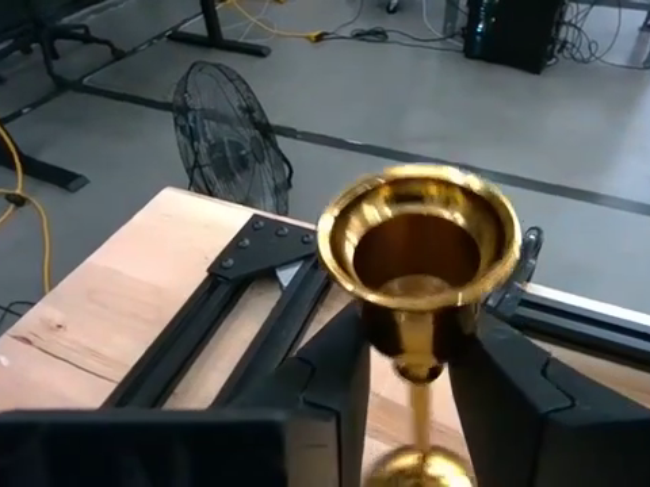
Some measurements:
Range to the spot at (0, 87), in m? 2.781 m
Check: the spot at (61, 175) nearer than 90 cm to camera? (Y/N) N
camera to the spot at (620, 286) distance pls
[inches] 54.9 in
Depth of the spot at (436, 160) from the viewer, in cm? 197.3 cm
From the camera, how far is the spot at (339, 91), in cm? 250.2 cm
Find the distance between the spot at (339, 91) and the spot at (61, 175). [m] 1.444 m
